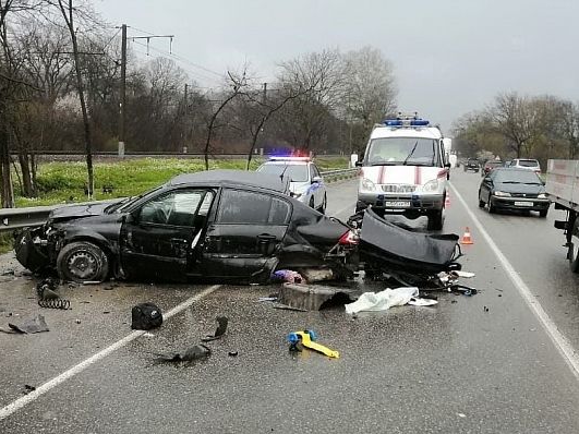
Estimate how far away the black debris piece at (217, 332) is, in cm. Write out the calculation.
Endpoints: (224, 315), (206, 342)
True span ≈ 31.4 cm
Span in pixels = √((224 - 206)² + (342 - 315)²) = 32 px
Focal length ≈ 610 px
Distance from the camera = focal length · true span / span in pixels = 610 · 31.4 / 32 = 598.6 cm
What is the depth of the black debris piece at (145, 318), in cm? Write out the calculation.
Endpoints: (130, 316), (163, 316)
True span ≈ 32.7 cm
Span in pixels = 163 - 130 = 33 px
Distance from the camera = focal length · true span / span in pixels = 610 · 32.7 / 33 = 604.5 cm
